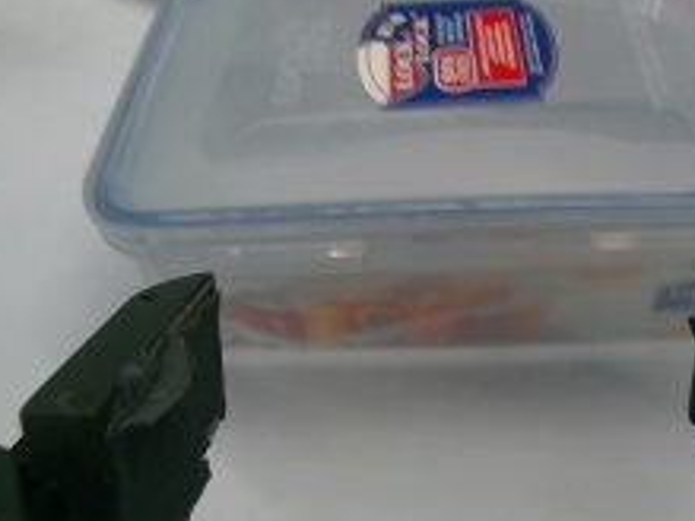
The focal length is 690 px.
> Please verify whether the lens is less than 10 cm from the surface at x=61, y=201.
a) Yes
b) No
b) No
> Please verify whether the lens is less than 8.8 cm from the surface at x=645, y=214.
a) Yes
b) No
b) No
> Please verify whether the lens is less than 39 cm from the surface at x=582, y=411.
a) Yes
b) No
a) Yes
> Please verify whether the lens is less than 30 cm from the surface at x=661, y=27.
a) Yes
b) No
a) Yes
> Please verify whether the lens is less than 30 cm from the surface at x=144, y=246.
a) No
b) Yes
b) Yes
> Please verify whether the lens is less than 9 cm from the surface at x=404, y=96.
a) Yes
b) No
b) No
